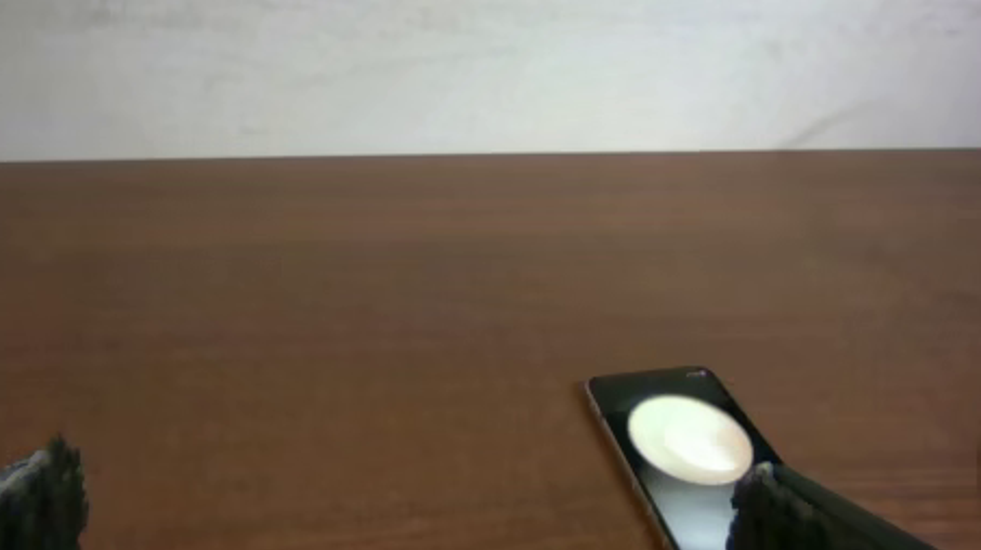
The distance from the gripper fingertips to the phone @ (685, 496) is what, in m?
~0.246 m
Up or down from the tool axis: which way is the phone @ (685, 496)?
down
